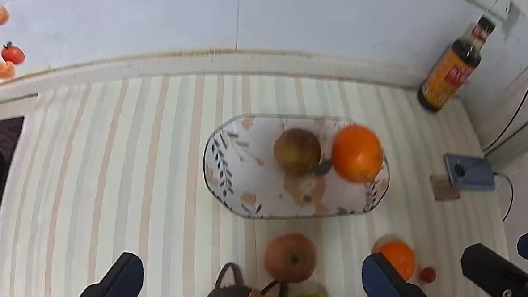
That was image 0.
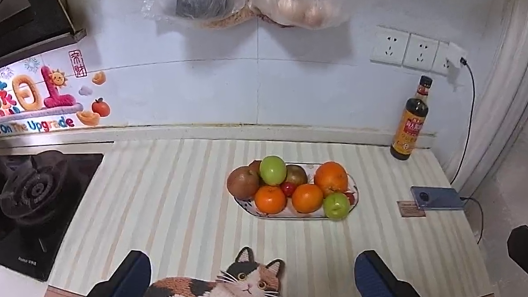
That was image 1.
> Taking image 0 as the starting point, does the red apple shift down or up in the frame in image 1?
up
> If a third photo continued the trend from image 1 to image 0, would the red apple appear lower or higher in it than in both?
lower
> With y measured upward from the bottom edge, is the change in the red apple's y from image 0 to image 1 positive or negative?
positive
